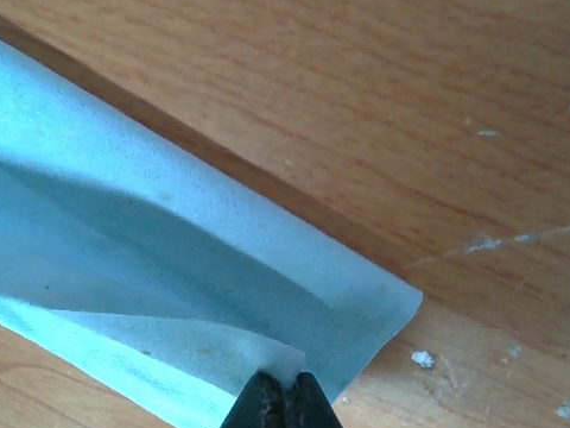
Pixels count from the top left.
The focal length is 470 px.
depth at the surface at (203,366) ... 10 cm
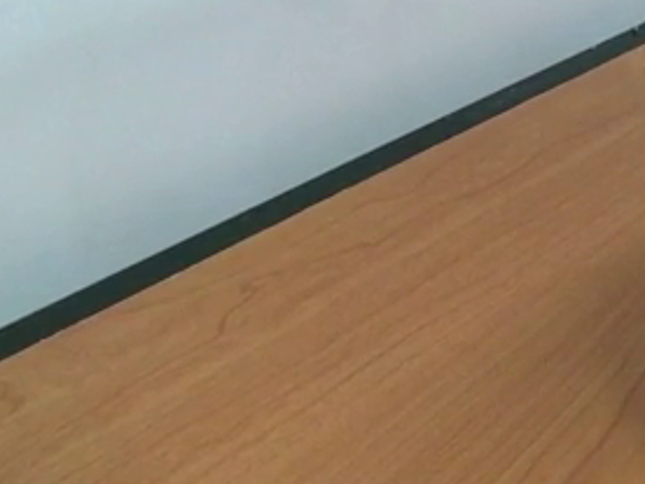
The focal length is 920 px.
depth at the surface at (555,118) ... 52 cm
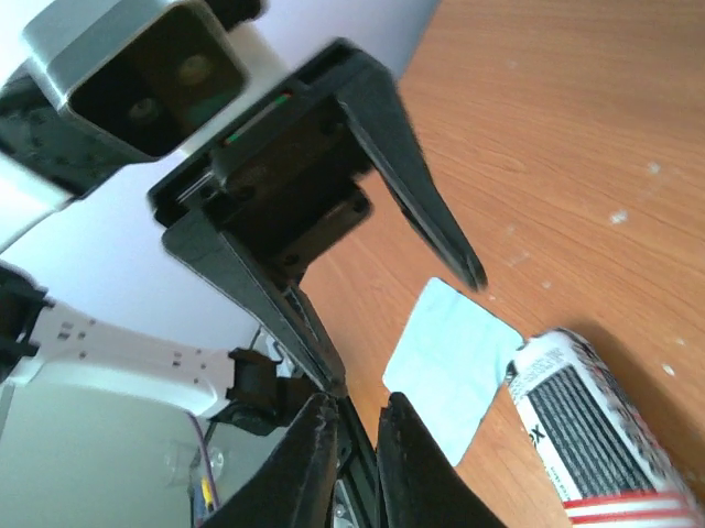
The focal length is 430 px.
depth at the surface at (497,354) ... 36 cm
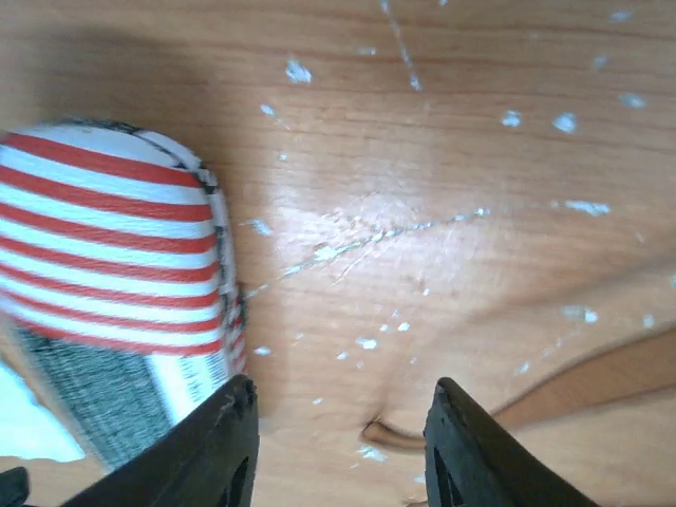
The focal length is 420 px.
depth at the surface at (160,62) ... 10 cm
